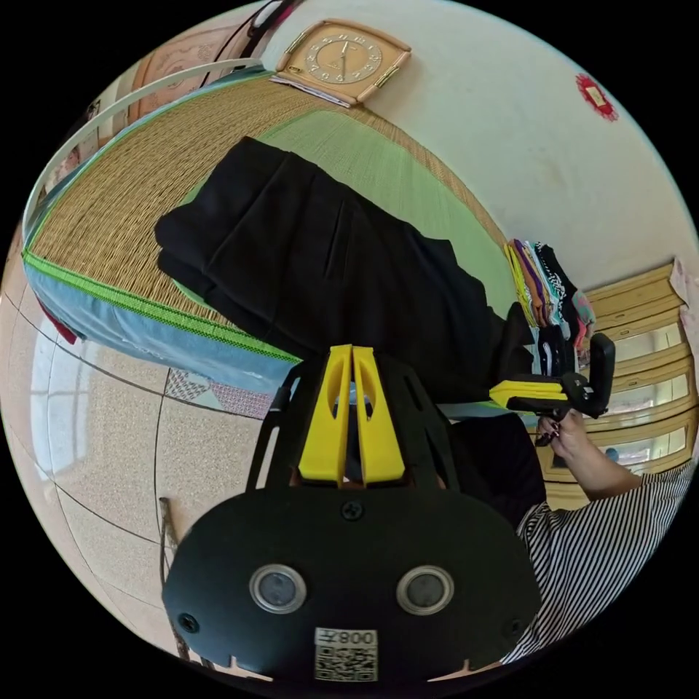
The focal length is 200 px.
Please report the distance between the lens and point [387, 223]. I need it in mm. Point [387, 223] sits about 364 millimeters away.
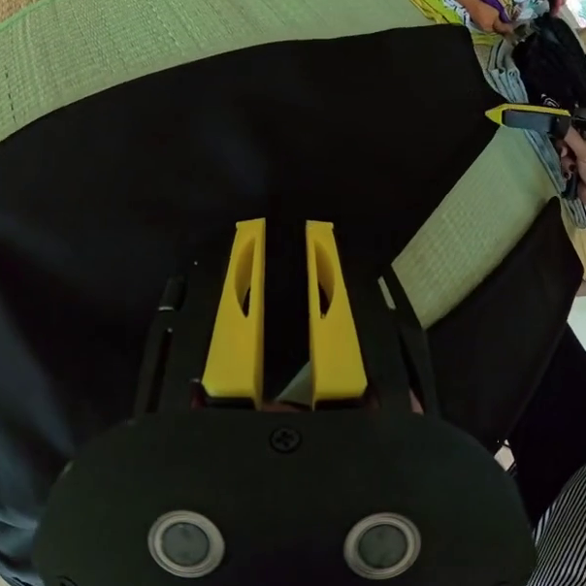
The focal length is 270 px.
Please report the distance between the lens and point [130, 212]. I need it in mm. Point [130, 212] sits about 207 millimeters away.
